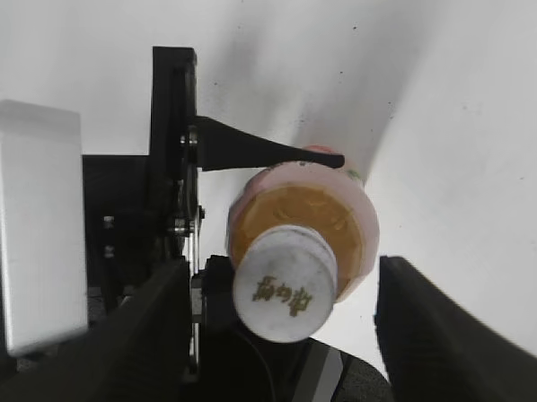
remaining stroke from the fingertips to the bottle = 0.013m.
left or right from the jaws to the bottle = Right.
end effector tip to the white cap distance = 0.005m.
